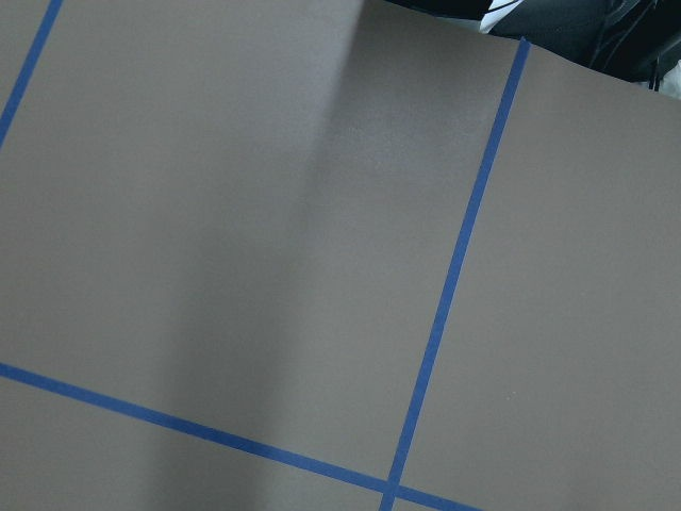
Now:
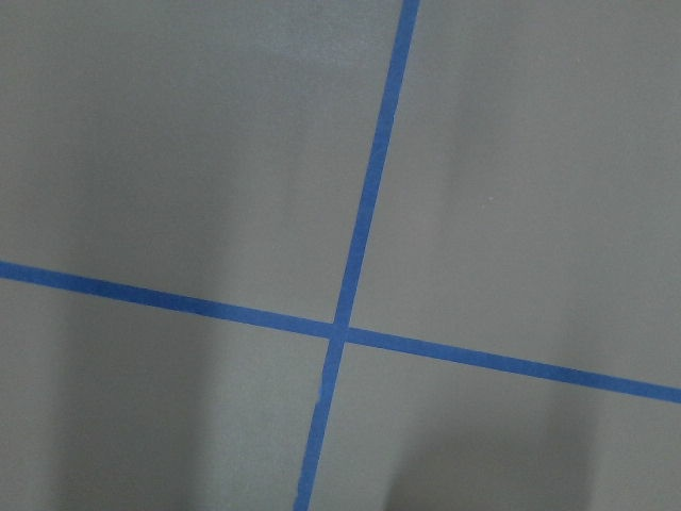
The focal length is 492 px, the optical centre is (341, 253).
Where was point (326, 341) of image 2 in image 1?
[380, 494]
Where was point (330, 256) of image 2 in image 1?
[389, 426]
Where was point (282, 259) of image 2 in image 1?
[353, 425]
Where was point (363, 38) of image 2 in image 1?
[425, 268]
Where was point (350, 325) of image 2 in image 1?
[400, 483]
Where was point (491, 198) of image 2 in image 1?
[514, 391]
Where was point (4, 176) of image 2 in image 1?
[162, 346]
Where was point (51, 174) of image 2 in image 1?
[195, 347]
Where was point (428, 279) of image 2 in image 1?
[463, 451]
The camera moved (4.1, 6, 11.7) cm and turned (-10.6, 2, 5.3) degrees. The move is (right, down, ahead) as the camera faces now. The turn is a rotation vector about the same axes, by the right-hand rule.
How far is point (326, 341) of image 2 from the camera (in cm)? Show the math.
In image 1: (380, 494)
Lens distortion: small
Corrected for the turn = (380, 494) rotated by (10.6, -2, -5.3) degrees = (377, 386)
Disparity in x = 377 - 326 = 51 px
Pixels from centre = 377 - 341 = 36 px
Depth = (focal length · move right - pixels from centre · move ahead) / disparity = (492 · 4.1 - 36 · 11.7) / 51 = (2017.2 - 421.2) / 51 = 1596 / 51 = 31.3 cm
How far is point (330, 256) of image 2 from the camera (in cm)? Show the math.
In image 1: (389, 426)
Lens distortion: small
Corrected for the turn = (389, 426) rotated by (10.6, -2, -5.3) degrees = (381, 325)
Disparity in y = 325 - 256 = 69 px
Pixels from centre = 325 - 253 = 72 px
Depth = (focal length · move down - pixels from centre · move ahead) / disparity = (492 · 6 - 72 · 11.7) / 69 = (2952 - 842.4) / 69 = 2109.6 / 69 = 30.6 cm
